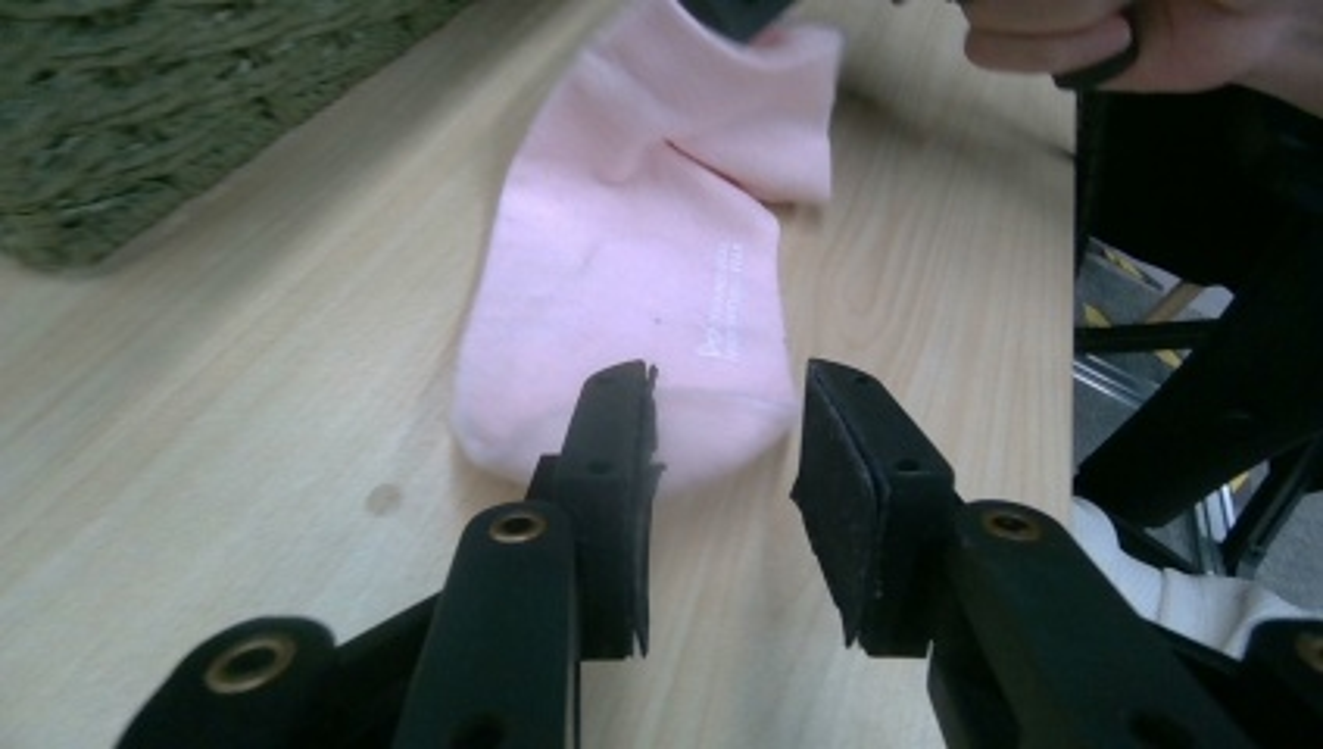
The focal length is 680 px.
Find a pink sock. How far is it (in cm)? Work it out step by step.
Pixel: (678, 135)
Edges: (494, 225), (775, 265)
Size in the image = sqrt((775 - 494)^2 + (265 - 225)^2) = 284 px
Actual size: about 7.6 cm
Distance = focal length * actual size / size in the image = 680 * 7.6 / 284 = 18.2 cm
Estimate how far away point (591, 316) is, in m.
0.159
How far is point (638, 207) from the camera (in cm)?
18.5
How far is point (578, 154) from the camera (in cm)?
18.5
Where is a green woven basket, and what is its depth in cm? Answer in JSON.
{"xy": [154, 85], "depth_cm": 13.0}
